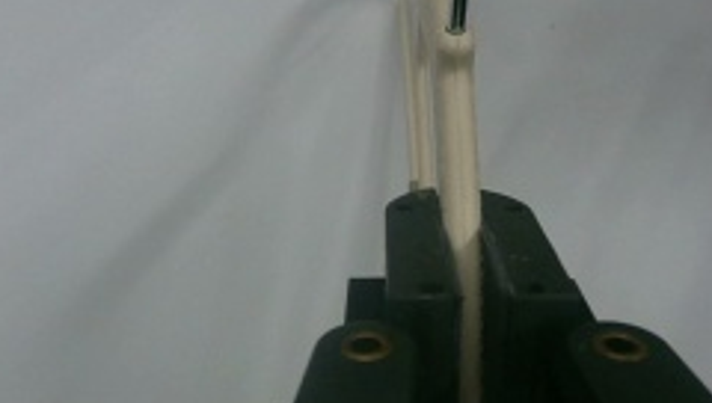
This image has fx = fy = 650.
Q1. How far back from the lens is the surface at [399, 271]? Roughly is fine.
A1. 0.08 metres

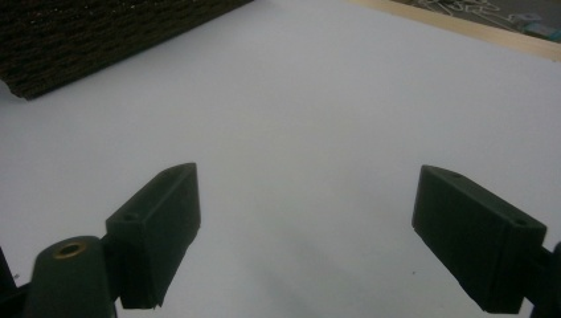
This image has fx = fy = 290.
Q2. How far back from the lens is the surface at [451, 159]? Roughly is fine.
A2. 0.24 metres

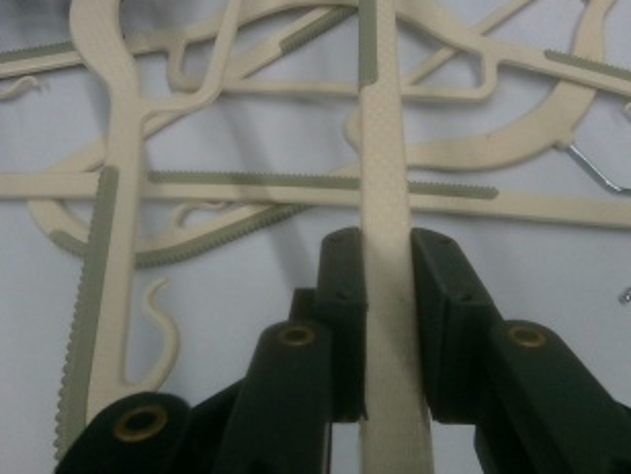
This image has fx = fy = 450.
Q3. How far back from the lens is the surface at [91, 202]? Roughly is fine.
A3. 0.20 metres

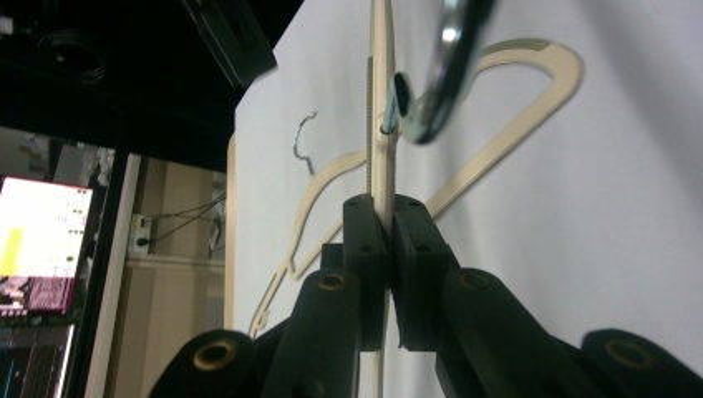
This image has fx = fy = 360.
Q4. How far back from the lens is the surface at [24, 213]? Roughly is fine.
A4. 1.45 metres

